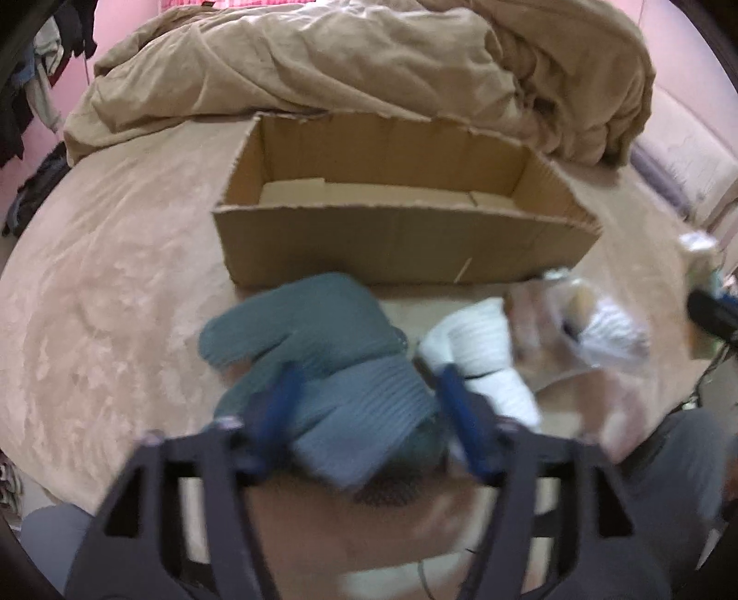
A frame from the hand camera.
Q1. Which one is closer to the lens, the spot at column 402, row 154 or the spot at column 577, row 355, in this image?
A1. The spot at column 577, row 355.

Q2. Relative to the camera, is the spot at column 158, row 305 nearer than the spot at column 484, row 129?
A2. Yes.

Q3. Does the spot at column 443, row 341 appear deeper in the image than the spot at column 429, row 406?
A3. Yes.

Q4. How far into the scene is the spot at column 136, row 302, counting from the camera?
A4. Around 15.4 centimeters.

